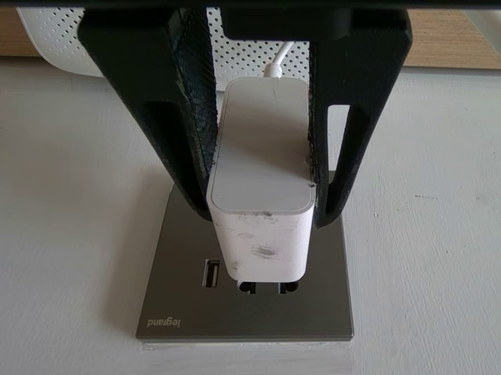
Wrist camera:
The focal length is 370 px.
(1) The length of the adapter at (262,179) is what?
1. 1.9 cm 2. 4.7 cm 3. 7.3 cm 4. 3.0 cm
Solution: 3
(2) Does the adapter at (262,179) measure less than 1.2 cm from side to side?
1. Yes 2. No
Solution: 2
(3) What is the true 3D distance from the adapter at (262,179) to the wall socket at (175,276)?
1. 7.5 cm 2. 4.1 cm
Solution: 1
